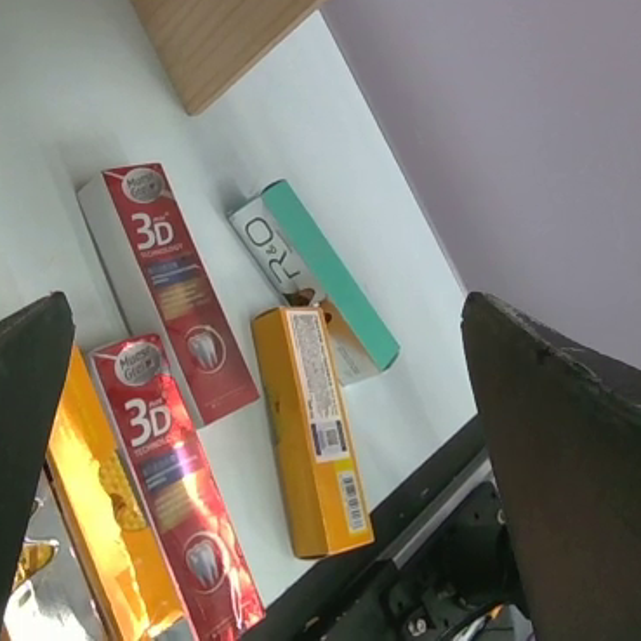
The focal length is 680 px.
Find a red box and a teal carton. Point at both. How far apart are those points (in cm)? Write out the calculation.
Red box: at (171, 471), depth ≈ 43.1 cm
Teal carton: at (275, 224), depth ≈ 57.7 cm
Offset across the image ≈ 17.2 cm
Depth offset = 57.7 - 43.1 = 14.6 cm
Straight-line distance = √(offset across the image² + depth offset²) = √(17.2² + 14.6²) = 22.6 cm
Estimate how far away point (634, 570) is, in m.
0.08
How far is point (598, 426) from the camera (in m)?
0.09
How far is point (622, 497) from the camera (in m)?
0.08
